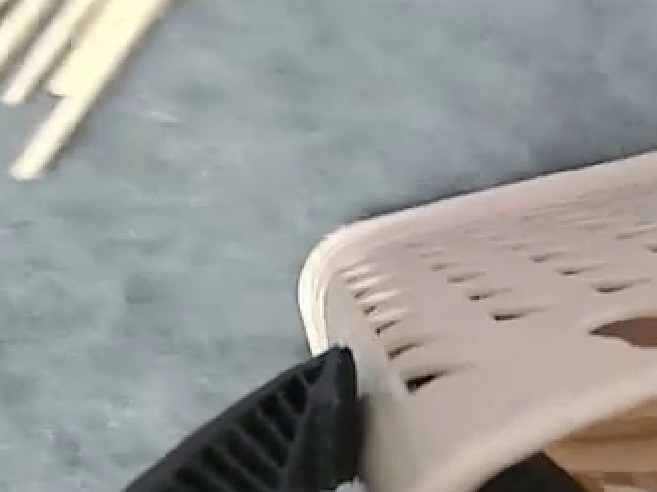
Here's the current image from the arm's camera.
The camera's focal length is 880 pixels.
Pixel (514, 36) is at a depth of 24.7 centimetres.
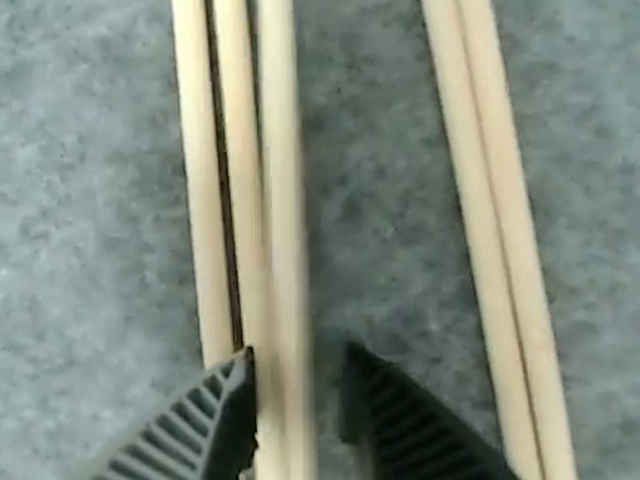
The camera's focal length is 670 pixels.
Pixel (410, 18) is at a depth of 11.9 centimetres.
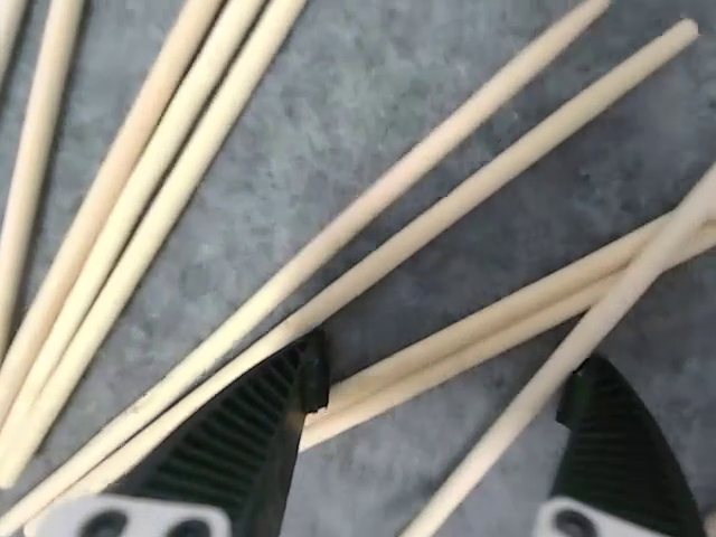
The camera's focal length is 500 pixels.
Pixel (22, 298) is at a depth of 12.6 centimetres.
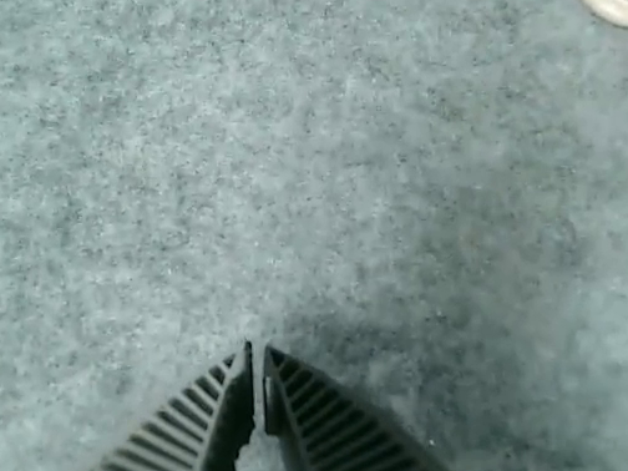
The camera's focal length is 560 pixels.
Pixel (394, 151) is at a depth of 17.5 centimetres.
